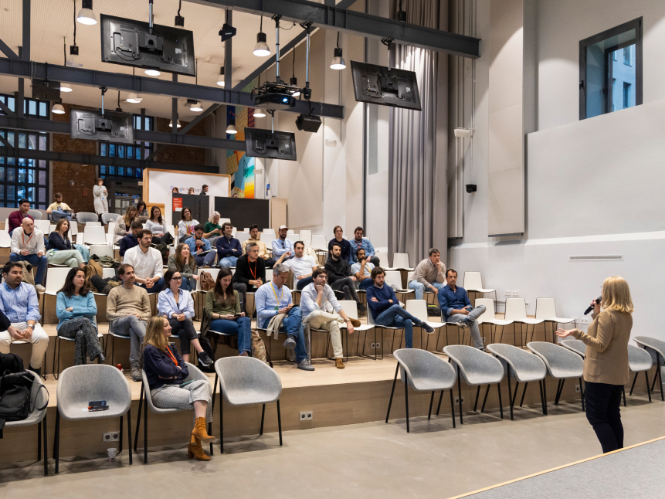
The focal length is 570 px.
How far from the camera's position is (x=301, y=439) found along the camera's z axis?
4.66m

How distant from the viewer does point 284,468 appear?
13.1 feet

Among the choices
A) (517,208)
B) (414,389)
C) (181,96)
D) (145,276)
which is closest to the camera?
(414,389)

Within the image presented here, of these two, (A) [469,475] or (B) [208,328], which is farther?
(B) [208,328]

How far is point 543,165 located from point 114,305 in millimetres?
6099

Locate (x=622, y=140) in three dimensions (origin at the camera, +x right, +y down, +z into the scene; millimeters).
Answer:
(3694, -1394, 7217)

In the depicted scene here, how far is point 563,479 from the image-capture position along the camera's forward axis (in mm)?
2059

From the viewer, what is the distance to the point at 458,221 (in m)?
9.61

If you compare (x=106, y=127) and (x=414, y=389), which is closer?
(x=414, y=389)

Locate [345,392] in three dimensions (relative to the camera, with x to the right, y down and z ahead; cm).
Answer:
(12, 131, 516)

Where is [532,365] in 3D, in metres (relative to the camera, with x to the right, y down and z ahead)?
(2.01, 1.17, 5.68)

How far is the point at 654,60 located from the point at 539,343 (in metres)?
3.94

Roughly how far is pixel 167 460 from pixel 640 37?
734 cm

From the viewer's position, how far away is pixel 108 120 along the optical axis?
423 inches

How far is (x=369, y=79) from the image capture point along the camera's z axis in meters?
7.90

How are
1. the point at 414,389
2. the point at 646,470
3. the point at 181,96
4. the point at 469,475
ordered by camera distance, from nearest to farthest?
the point at 646,470, the point at 469,475, the point at 414,389, the point at 181,96

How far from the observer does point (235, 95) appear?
10889 millimetres

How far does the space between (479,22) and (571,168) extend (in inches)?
122

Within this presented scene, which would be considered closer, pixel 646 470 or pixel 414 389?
pixel 646 470

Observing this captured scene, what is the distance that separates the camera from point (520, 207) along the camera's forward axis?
838 cm

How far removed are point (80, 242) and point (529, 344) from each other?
793 cm

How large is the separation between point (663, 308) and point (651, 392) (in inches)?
39.2

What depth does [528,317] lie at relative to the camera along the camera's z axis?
26.5ft
